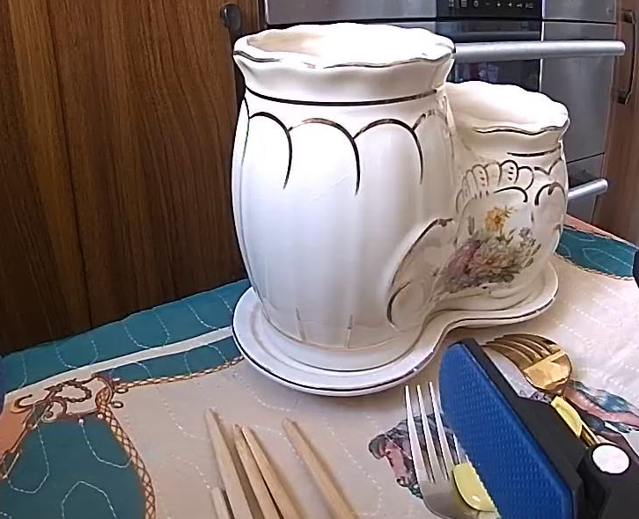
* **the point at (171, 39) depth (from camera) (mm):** 415
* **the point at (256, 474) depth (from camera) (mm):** 202
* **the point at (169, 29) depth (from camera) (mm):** 411
